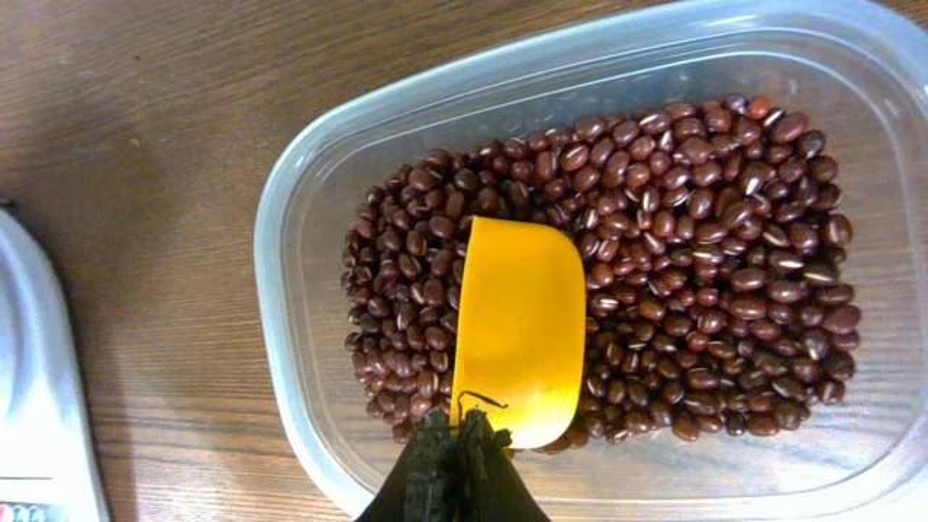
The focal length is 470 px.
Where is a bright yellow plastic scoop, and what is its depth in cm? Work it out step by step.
Pixel: (524, 302)
Opposite edges: (511, 431), (532, 224)
Apparent size = sqrt((532 - 511)^2 + (431 - 224)^2) = 208 px
True size: about 5.2 cm
Depth = focal length * true size / apparent size = 470 * 5.2 / 208 = 11.8 cm
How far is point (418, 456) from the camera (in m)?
0.07
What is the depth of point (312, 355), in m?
0.22
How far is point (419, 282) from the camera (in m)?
0.14
